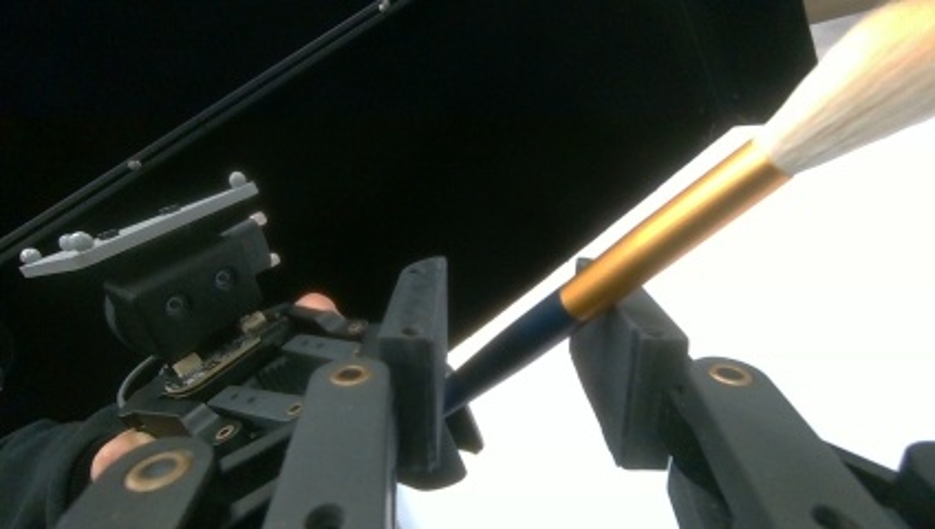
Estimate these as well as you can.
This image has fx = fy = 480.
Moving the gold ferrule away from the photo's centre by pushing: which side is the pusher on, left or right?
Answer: left
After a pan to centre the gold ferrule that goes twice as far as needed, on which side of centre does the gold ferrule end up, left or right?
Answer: left
